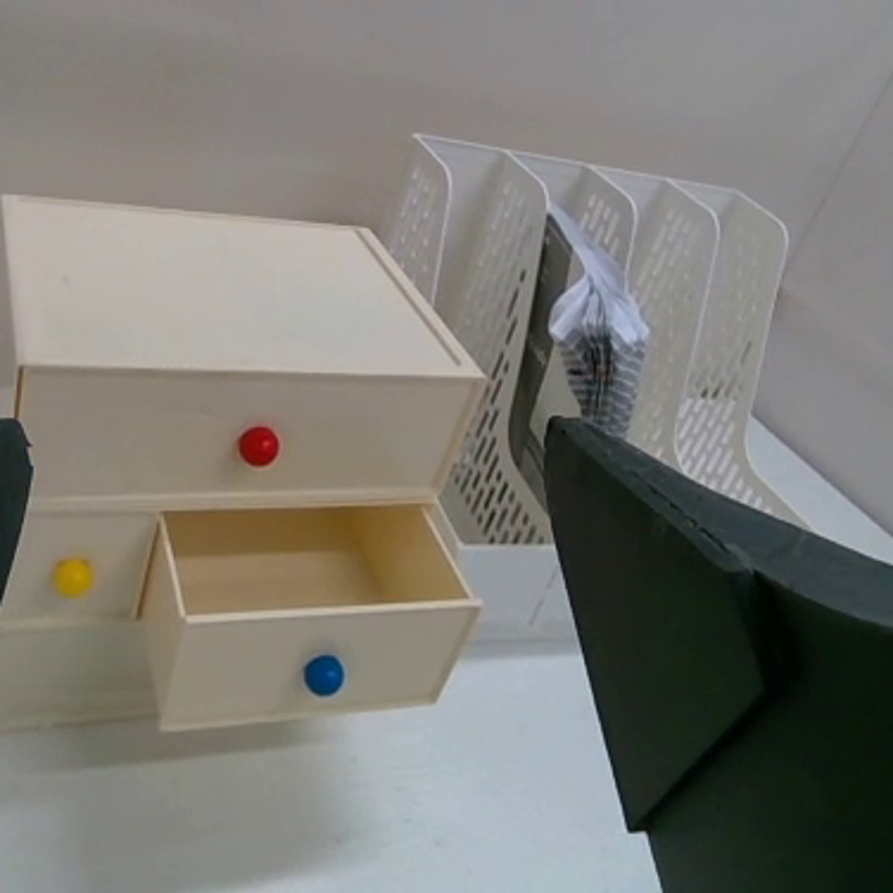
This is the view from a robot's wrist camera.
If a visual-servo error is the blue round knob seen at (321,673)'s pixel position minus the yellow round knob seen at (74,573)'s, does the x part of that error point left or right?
right
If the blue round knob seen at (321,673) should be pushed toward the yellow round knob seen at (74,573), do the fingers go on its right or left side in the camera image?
right
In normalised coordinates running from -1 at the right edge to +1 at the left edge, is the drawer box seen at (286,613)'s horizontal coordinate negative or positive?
positive
